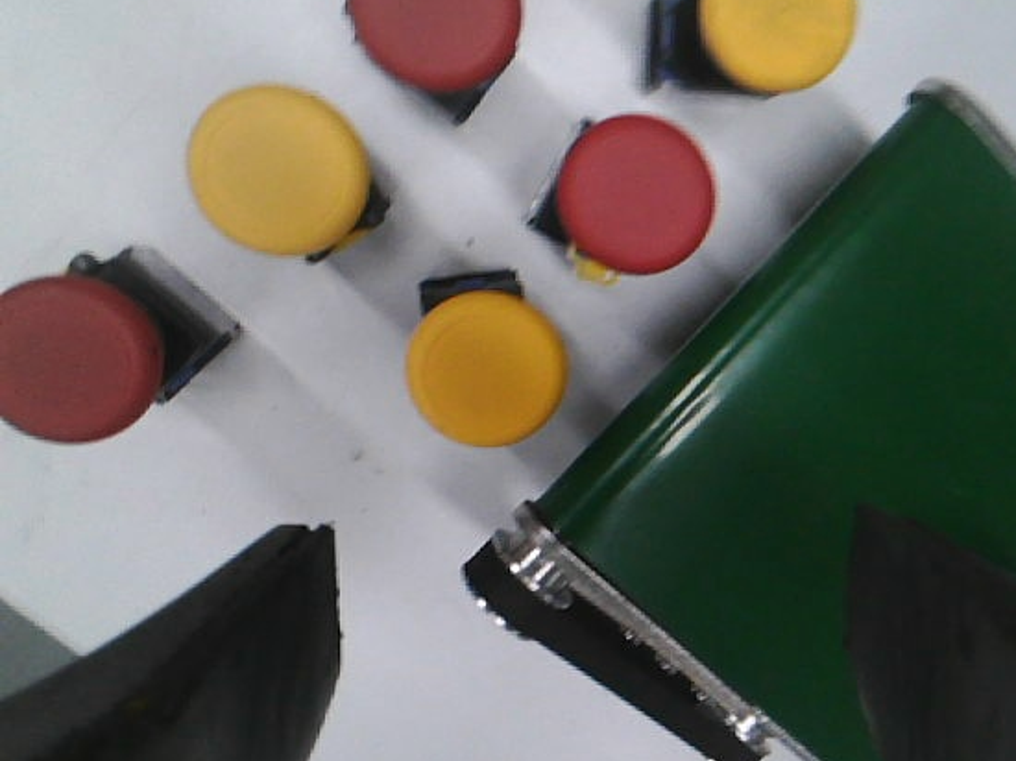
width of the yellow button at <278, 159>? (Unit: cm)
3.7 cm.
